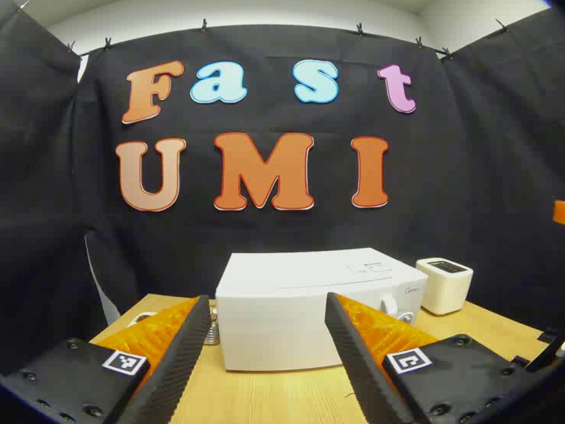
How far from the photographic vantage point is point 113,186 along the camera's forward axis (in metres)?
0.85

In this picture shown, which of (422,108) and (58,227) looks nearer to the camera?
(58,227)

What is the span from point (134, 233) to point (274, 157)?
2.165ft

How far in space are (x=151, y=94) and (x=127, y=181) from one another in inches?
17.26

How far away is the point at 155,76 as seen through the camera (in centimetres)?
82.5

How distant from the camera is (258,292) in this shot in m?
0.40

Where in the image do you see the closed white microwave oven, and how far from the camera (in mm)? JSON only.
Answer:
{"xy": [309, 312], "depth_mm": 403}

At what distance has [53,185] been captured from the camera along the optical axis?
2.122ft

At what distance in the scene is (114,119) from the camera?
2.658ft

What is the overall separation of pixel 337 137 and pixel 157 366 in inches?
37.46

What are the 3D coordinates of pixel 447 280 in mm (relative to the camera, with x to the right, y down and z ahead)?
(481, 234, 573)

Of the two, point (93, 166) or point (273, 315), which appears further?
point (93, 166)

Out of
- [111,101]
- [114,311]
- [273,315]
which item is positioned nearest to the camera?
[273,315]

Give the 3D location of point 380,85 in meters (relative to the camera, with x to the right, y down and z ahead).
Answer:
(0.448, -0.617, 0.894)

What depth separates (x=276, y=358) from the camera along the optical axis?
0.41 meters

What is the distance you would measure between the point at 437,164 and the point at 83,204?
5.158 ft

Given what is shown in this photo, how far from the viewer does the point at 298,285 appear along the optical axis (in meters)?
0.44

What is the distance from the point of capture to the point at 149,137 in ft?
2.74

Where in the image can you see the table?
(270, 412)
